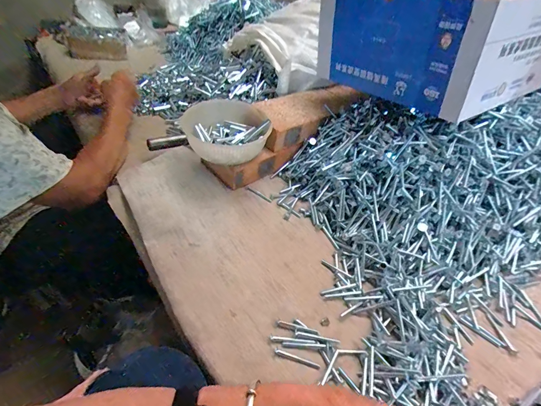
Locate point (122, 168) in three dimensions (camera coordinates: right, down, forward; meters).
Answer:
(-0.293, -0.069, 0.626)

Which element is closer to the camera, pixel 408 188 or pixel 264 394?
pixel 264 394

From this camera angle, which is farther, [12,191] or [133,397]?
[12,191]

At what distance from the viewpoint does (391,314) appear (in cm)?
41.8

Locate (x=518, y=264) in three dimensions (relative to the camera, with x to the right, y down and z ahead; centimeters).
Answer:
(39.0, 9.7, 49.8)

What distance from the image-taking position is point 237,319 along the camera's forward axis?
0.416 m

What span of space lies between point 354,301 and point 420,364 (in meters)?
0.106

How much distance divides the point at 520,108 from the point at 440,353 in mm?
441

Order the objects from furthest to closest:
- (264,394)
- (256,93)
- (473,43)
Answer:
(256,93), (473,43), (264,394)

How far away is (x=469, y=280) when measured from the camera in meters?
0.476

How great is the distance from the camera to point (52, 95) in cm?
70.5

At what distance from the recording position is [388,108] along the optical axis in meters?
0.604

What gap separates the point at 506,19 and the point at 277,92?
42.7cm

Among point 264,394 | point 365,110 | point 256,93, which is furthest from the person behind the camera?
point 256,93

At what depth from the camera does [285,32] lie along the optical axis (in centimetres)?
76.6

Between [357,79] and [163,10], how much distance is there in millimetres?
822

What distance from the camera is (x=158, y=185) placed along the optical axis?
1.908 feet

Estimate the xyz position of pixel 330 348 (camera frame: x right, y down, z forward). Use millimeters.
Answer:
(72, 175, 382)

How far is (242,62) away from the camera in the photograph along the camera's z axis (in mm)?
805

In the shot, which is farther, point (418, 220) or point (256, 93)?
point (256, 93)

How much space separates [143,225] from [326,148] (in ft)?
1.187

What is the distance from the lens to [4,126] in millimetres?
481

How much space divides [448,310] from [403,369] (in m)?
0.137
